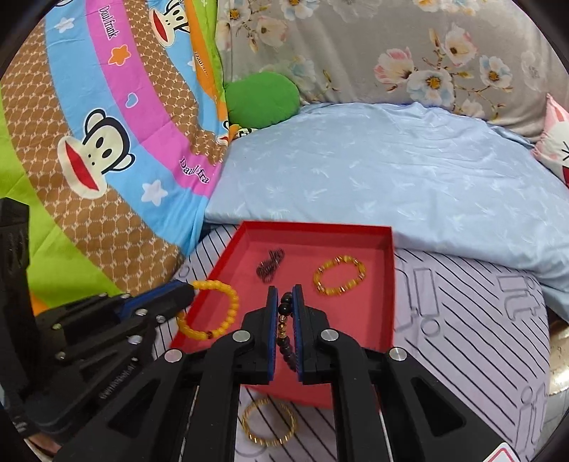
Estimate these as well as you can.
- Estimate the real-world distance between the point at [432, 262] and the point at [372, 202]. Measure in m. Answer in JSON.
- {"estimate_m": 0.14}
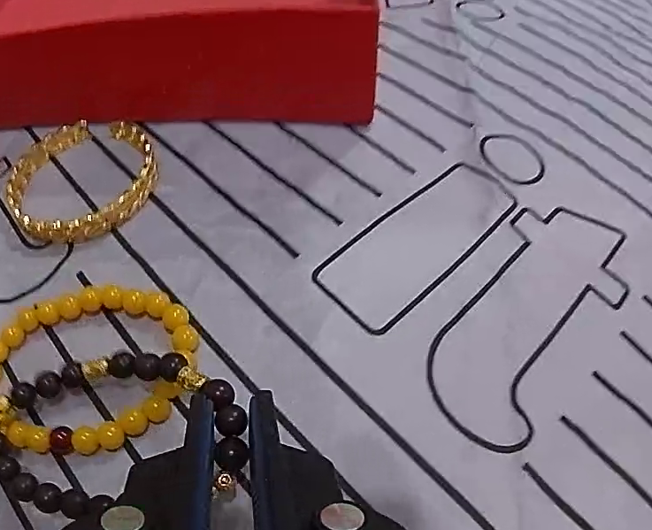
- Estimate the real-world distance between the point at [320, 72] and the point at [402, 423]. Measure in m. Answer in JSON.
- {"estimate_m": 0.12}
